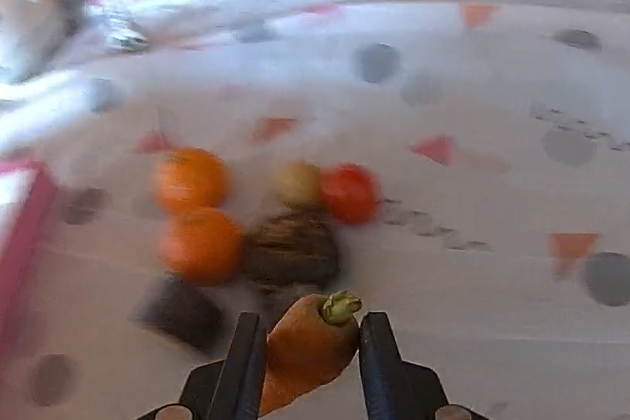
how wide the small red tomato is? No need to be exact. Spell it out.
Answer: Three centimetres.
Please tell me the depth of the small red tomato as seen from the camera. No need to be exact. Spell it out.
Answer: Twenty-three centimetres.
